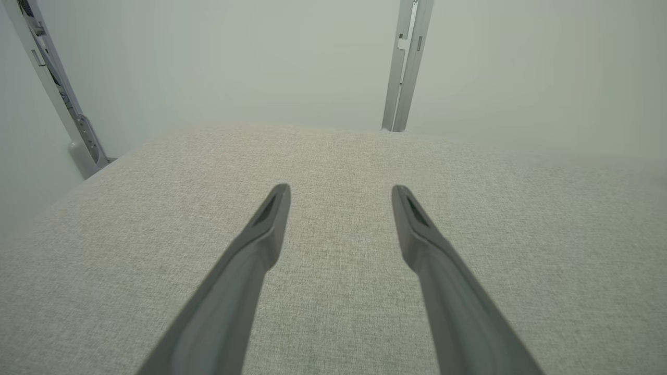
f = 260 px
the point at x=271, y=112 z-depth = 79.5 centimeters.
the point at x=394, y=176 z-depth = 31.9 centimeters.
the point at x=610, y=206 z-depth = 28.9 centimeters.
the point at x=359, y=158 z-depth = 35.6 centimeters.
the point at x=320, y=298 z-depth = 19.3 centimeters.
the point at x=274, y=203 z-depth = 9.2 centimeters.
